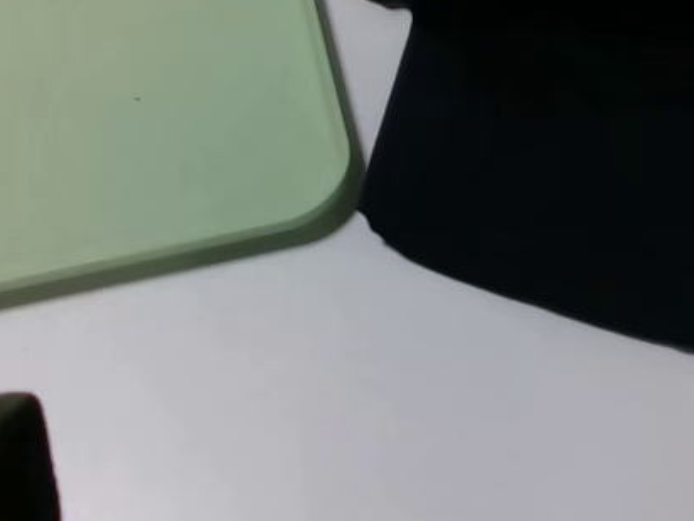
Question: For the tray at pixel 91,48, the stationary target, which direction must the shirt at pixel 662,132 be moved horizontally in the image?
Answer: left

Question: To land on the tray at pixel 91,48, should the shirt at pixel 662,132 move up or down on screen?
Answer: up

